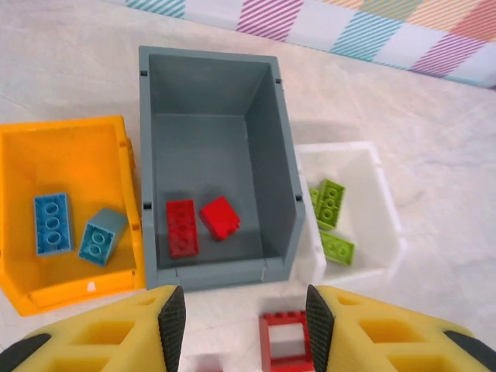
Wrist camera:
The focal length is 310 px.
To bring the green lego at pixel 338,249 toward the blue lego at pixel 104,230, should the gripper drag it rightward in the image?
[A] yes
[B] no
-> B
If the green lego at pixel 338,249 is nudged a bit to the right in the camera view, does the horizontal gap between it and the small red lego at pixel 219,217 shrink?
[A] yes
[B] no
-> B
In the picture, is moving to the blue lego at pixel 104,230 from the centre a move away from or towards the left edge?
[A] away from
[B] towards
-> B
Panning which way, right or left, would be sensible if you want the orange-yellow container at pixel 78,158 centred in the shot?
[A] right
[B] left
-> B
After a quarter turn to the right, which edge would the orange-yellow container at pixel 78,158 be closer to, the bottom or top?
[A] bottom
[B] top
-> B
